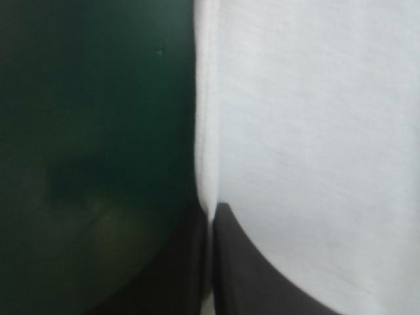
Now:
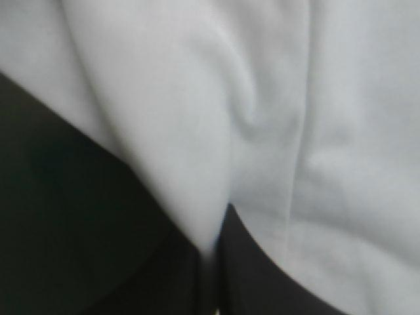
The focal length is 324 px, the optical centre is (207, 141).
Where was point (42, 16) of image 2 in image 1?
out of view
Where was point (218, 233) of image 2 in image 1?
on the gripper
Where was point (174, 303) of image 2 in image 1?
on the gripper
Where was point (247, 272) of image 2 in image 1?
on the gripper
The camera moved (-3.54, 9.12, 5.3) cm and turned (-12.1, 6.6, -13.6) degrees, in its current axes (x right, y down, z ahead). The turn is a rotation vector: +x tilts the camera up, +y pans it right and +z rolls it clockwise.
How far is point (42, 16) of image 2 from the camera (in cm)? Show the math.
Match in image 1: out of view, so can't triangulate
Depth by eye: about 9.4 cm
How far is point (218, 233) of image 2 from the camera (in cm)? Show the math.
Match in image 1: it moves with the camera, so can't triangulate
Depth by eye: about 9.7 cm
